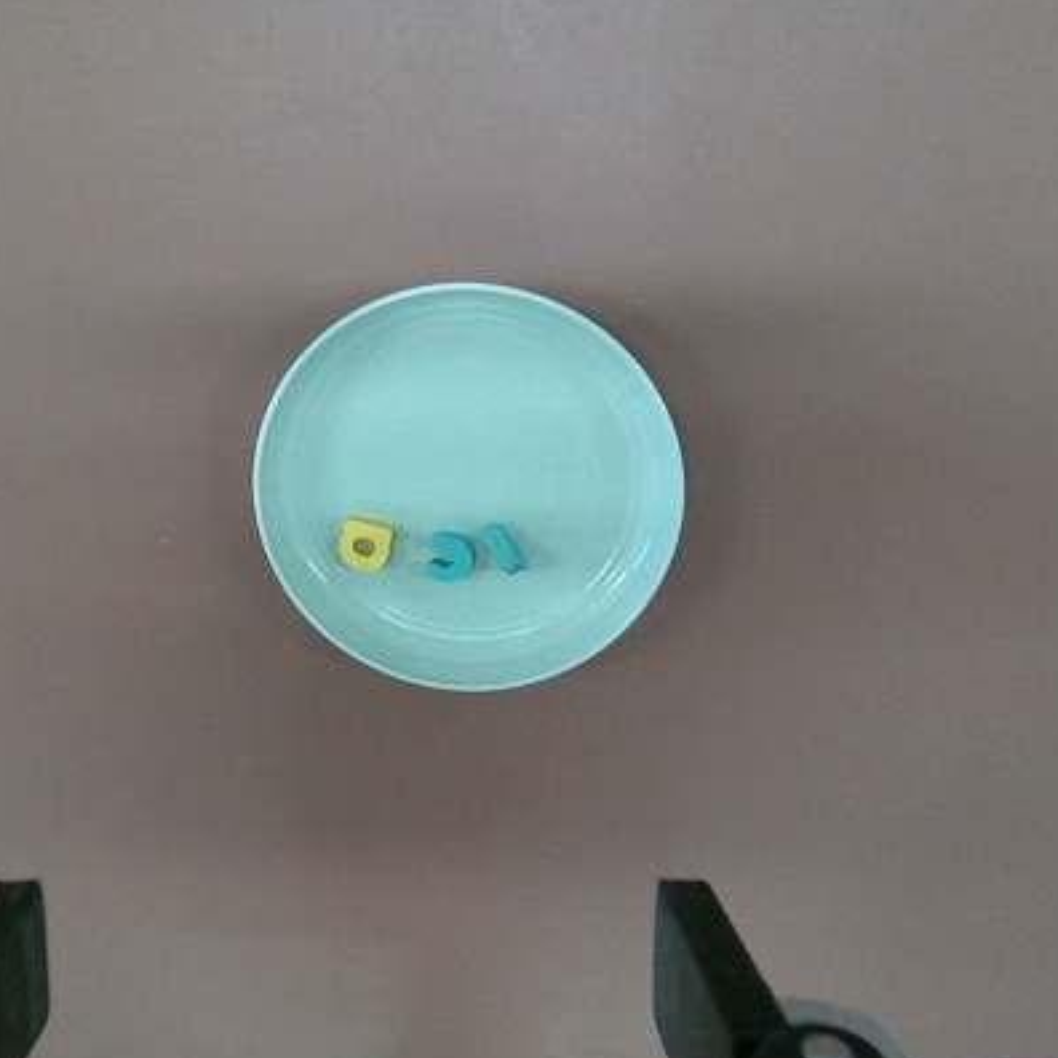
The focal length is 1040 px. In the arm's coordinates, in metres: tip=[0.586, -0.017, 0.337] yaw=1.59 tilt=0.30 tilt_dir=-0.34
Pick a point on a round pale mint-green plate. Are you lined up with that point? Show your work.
Round pale mint-green plate: at (460, 407)
Spot straight below the gripper: (473, 381)
Gap right in the picture ~ -0.006 m
Gap up in the picture ~ -0.012 m
Picture right, in the arm's axes = (cos(yaw), sin(yaw)) = (cos(1.59), sin(1.59)) = (-0.019, 1.000)
Picture up, in the arm's axes = (-sin(yaw), cos(yaw)) = (-1.000, -0.019)
Move = gap right * picture right + gap up * picture up = -0.006 * (-0.019, 1.000) + (-0.012) * (-1.000, -0.019) = (0.012, -0.006) m
New position = tip + move = (0.586, -0.017) + (0.012, -0.006) = (0.598, -0.023) m
Distance to move = sqrt(0.012**2 + (-0.006)**2) = 0.013 m
Lined up (within 0.02 m)? 0.013 < 0.02, so yes
